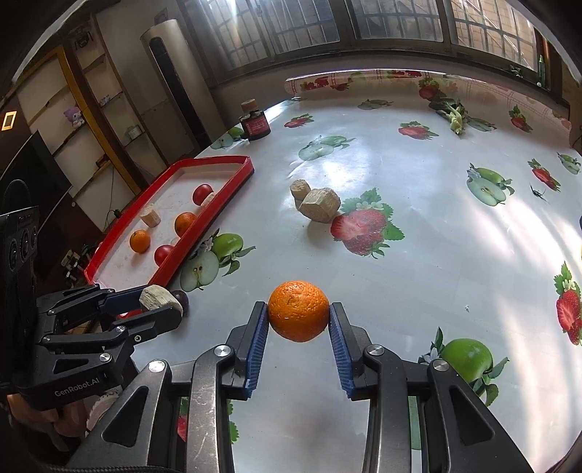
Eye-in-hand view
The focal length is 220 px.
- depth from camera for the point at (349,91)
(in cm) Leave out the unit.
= 50.0
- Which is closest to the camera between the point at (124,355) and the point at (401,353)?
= point at (124,355)
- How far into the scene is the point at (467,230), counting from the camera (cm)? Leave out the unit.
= 18.1
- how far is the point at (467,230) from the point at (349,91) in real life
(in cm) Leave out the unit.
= 53.2
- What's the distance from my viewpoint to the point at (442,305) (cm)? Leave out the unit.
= 14.9
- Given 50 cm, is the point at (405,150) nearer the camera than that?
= yes
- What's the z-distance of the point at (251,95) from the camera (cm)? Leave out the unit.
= 156.7
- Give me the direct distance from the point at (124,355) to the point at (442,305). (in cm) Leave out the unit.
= 22.7
